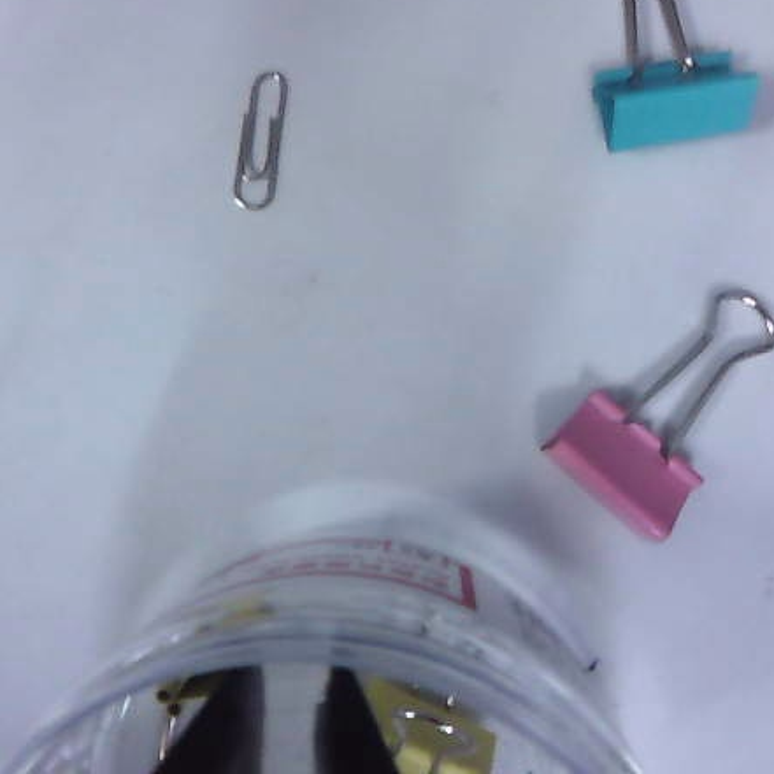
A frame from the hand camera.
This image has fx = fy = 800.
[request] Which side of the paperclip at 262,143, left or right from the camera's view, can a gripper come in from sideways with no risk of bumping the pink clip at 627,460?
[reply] Left
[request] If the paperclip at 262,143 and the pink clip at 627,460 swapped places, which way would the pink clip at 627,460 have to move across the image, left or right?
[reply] Left
